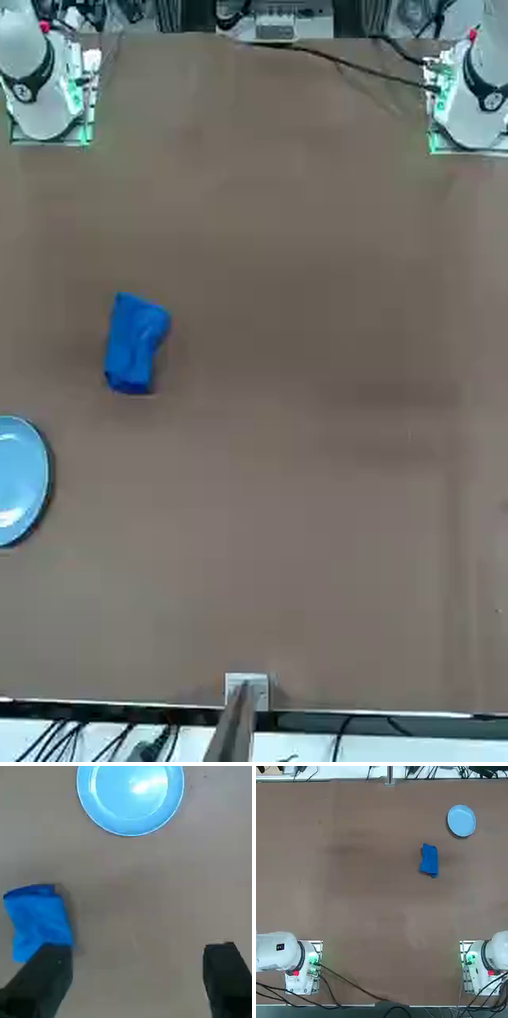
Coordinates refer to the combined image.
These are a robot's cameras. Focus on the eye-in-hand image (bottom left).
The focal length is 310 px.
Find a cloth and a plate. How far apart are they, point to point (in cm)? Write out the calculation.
Cloth: pixel (37, 921), depth ≈ 59.4 cm
Plate: pixel (130, 781), depth ≈ 58.2 cm
Difference in the image plane ≈ 32.3 cm
Depth difference = 59.4 - 58.2 = 1.2 cm
Distance = √(difference in the image plane² + depth difference²) = √(32.3² + 1.2²) = 32.3 cm
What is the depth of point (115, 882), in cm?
61.8
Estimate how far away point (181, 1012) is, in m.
0.663
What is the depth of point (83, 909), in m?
0.625
